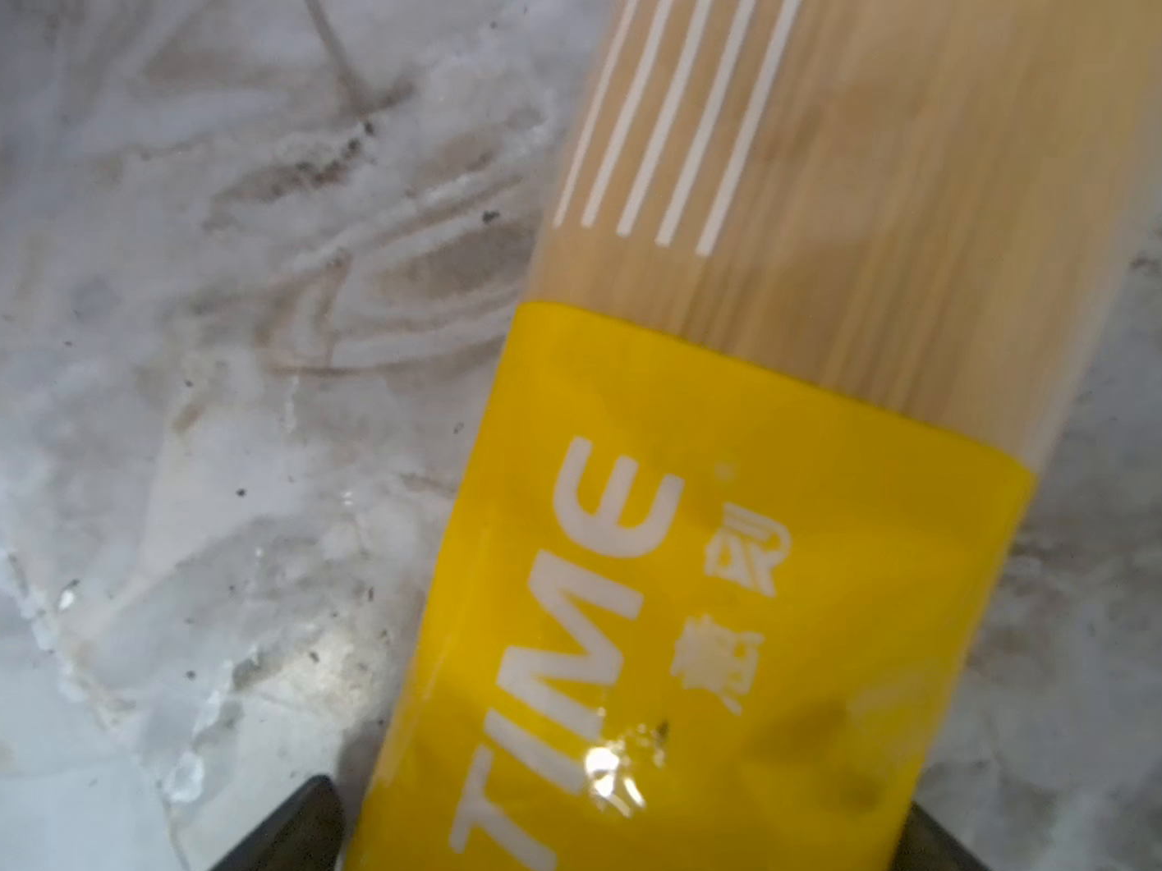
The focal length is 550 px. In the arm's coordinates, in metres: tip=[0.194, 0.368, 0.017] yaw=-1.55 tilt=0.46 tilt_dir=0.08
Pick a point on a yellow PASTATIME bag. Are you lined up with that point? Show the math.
Yellow PASTATIME bag: at (718, 597)
Spot straight below the gripper: (590, 802)
Gap right in the picture ≈ 0.017 m
Gap up in the picture ≈ 0.039 m
Picture right, in the arm's axes = (cos(yaw), sin(yaw)) = (cos(-1.55), sin(-1.55)) = (0.021, -1.000)
Picture up, in the arm's axes = (-sin(yaw), cos(yaw)) = (1.000, 0.021)
Move = gap right * picture right + gap up * picture up = 0.017 * (0.021, -1.000) + 0.039 * (1.000, 0.021) = (0.039, -0.016) m
New position = tip + move = (0.194, 0.368) + (0.039, -0.016) = (0.233, 0.352) m
Length of the move = sqrt(0.039^2 + (-0.016)^2) = 0.042 m
Lined up (within 0.02 m)? 0.042 >= 0.02, so no
